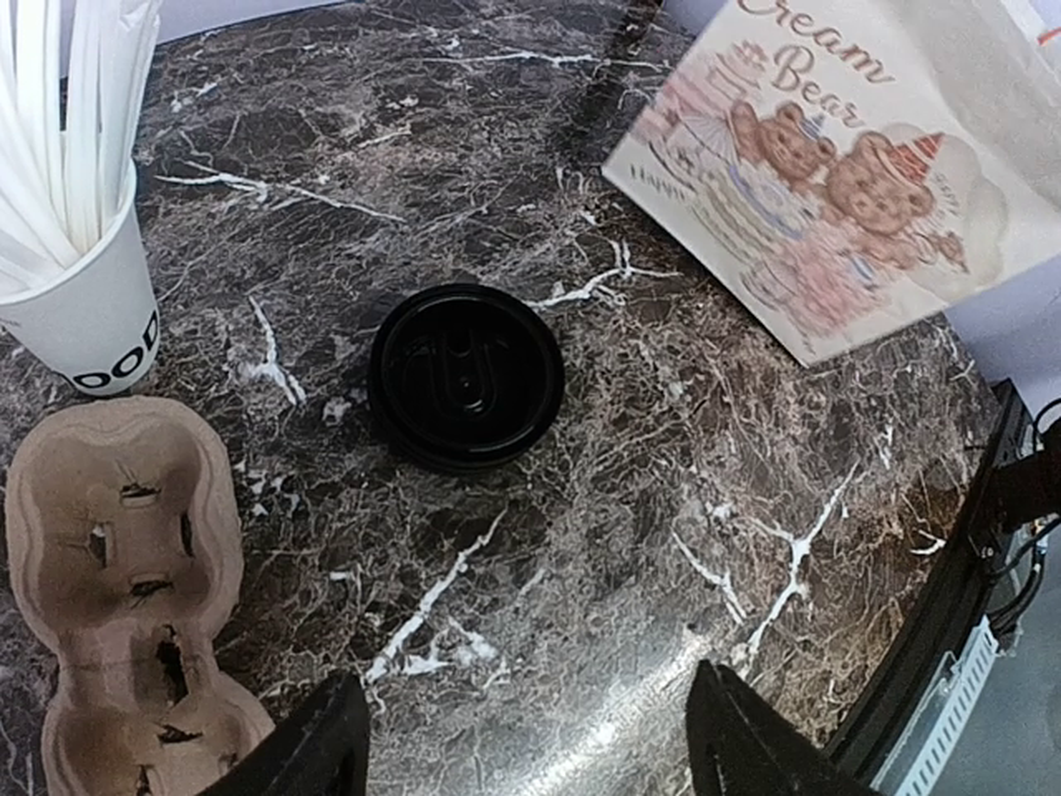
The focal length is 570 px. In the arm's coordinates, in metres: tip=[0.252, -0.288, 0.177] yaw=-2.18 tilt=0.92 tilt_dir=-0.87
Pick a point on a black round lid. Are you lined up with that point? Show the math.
Black round lid: pixel (466, 372)
Spot straight below the gripper: (413, 675)
Offset right in the image ≈ 0.016 m
Offset up in the image ≈ 0.140 m
Image right, in the arm's axes = (cos(yaw), sin(yaw)) = (cos(-2.18), sin(-2.18)) = (-0.572, -0.820)
Image up, in the arm's axes = (-sin(yaw), cos(yaw)) = (0.820, -0.572)
Move = offset right × image right + offset up × image up = 0.016 × (-0.572, -0.820) + 0.140 × (0.820, -0.572) = (0.106, -0.093) m
Goal = tip + move = (0.252, -0.288) + (0.106, -0.093) = (0.358, -0.381) m
Length of the move = √(0.106² + (-0.093)²) = 0.141 m
Lined up (within 0.02 m)? 0.141 ≥ 0.02, so no
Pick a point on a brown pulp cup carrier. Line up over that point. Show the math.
Brown pulp cup carrier: pixel (123, 518)
Spot straight below the gripper: (413, 675)
Offset right in the image ≈ -0.143 m
Offset up in the image ≈ 0.056 m
Image right, in the arm's axes = (cos(yaw), sin(yaw)) = (cos(-2.18), sin(-2.18)) = (-0.572, -0.820)
Image up, in the arm's axes = (-sin(yaw), cos(yaw)) = (0.820, -0.572)
Move = offset right × image right + offset up × image up = -0.143 × (-0.572, -0.820) + 0.056 × (0.820, -0.572) = (0.128, 0.085) m
Goal = tip + move = (0.252, -0.288) + (0.128, 0.085) = (0.380, -0.203) m
Length of the move = √(0.128² + 0.085²) = 0.154 m
Lined up before moving (within 0.02 m)? 0.154 ≥ 0.02, so no
